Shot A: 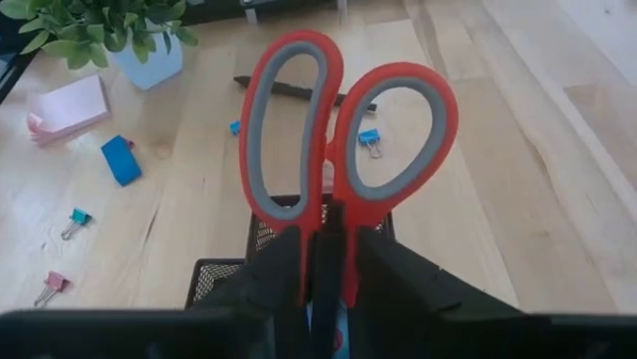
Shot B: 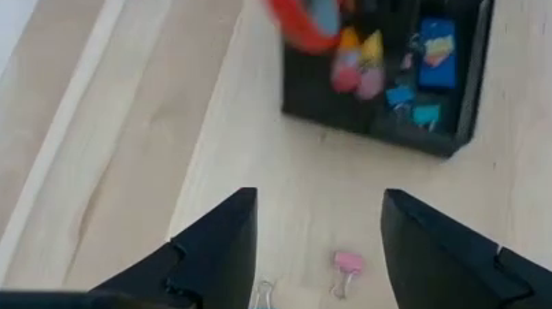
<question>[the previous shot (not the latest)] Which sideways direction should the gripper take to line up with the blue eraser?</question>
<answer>left</answer>
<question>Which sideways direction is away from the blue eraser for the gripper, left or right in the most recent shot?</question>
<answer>left</answer>
